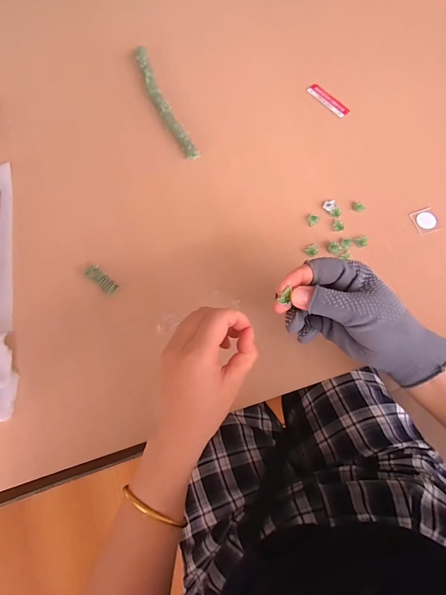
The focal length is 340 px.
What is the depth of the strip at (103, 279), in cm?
41.9
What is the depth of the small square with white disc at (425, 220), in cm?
42.5
